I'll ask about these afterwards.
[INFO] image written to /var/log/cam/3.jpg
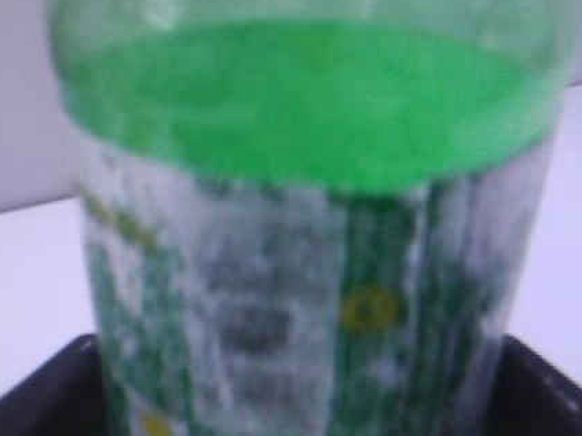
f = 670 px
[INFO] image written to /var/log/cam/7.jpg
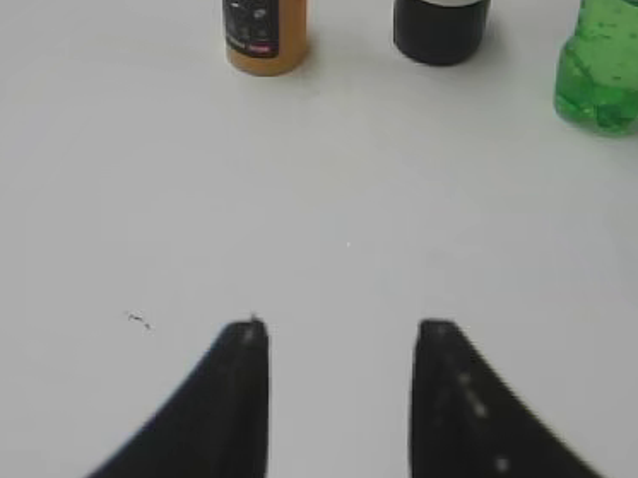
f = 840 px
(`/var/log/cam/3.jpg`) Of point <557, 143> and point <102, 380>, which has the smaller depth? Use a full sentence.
Between point <557, 143> and point <102, 380>, the one closer to the camera is point <102, 380>.
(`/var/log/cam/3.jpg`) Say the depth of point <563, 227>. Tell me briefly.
Point <563, 227> sits 13.8 in from the camera.
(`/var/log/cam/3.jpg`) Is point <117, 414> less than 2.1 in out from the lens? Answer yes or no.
no
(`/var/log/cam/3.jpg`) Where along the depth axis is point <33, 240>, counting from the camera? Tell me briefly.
The distance from the camera to point <33, 240> is 11.6 in.
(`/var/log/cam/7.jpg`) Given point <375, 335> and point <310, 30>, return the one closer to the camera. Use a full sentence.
Of point <375, 335> and point <310, 30>, the one in front from the camera's view is point <375, 335>.
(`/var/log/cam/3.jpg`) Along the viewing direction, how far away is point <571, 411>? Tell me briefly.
Along the camera's viewing axis, point <571, 411> is 3.5 in out.
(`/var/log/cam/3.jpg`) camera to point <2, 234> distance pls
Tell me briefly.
The scene depth at point <2, 234> is 11.7 in.
